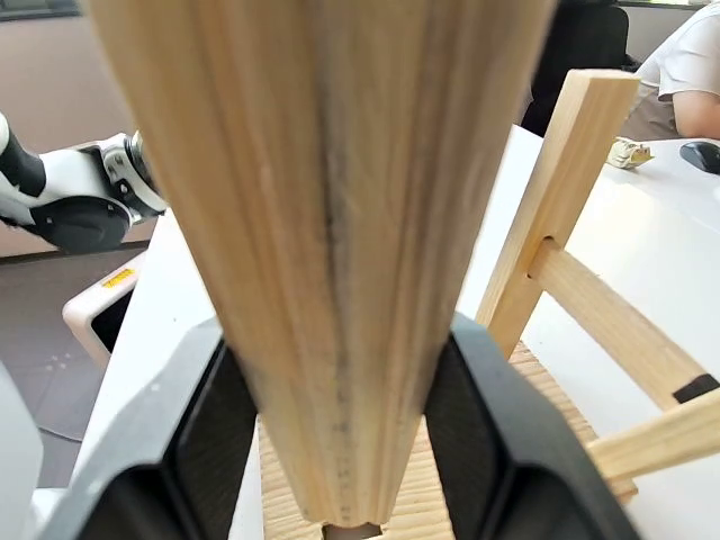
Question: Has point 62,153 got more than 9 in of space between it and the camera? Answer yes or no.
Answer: Yes

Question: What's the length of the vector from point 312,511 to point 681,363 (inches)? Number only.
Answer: 6.8

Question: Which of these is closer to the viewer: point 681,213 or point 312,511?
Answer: point 312,511

